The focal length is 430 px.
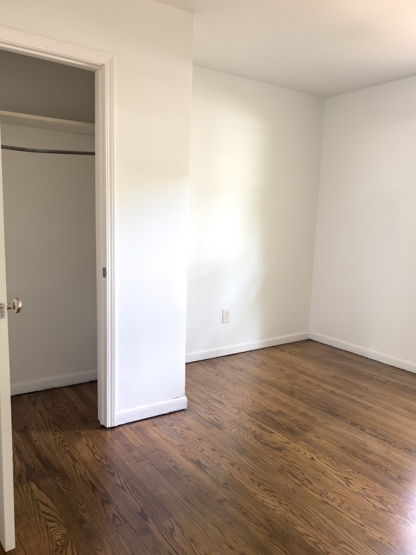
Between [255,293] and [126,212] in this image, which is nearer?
[126,212]

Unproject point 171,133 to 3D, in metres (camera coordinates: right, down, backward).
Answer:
(-0.22, -0.88, -2.61)

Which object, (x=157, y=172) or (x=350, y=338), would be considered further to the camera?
(x=350, y=338)

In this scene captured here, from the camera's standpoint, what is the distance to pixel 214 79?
3.61m

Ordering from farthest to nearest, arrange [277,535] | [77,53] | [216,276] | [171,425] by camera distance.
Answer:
[216,276], [171,425], [77,53], [277,535]

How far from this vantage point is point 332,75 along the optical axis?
11.9 feet

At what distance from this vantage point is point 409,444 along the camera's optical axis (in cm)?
254

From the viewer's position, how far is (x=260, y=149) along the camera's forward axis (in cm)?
399

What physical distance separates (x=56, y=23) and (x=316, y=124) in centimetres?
288

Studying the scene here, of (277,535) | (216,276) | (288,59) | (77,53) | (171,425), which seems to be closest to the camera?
(277,535)

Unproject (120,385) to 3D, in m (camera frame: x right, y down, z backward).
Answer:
(-0.53, 0.66, -2.60)

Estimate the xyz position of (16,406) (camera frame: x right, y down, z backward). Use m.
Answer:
(-1.25, 0.84, -2.80)

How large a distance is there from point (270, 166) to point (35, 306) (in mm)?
2449

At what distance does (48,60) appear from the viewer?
7.16ft

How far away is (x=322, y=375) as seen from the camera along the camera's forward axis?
11.8 ft

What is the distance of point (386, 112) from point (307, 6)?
5.66 ft

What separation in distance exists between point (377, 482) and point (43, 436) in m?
1.83

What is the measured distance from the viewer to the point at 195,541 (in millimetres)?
1718

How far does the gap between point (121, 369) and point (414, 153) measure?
299 cm

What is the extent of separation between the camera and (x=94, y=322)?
327 centimetres

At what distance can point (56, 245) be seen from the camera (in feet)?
10.0

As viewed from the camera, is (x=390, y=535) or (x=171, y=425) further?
(x=171, y=425)

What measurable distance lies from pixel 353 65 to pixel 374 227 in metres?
1.40
